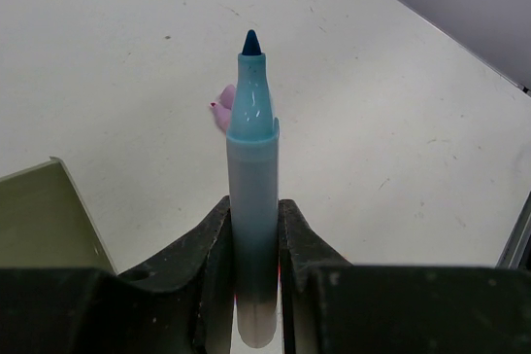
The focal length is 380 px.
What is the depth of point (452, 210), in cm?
45.7
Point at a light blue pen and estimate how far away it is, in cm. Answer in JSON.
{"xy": [253, 126], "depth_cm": 9.9}
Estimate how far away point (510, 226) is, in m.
0.467
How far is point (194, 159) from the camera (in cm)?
40.7
